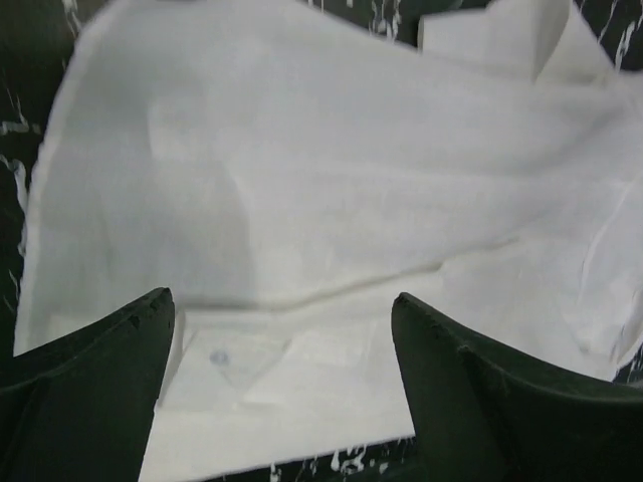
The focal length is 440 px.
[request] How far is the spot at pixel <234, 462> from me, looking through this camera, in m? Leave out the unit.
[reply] 0.360
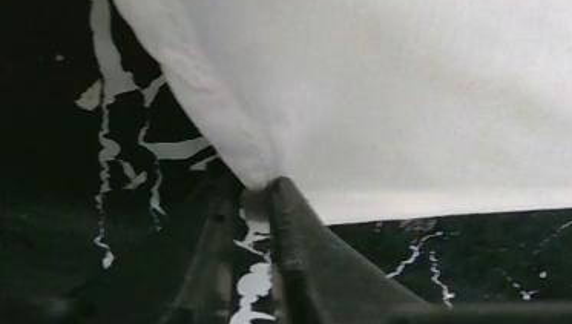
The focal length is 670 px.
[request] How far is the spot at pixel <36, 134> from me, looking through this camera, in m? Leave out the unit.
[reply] 0.137
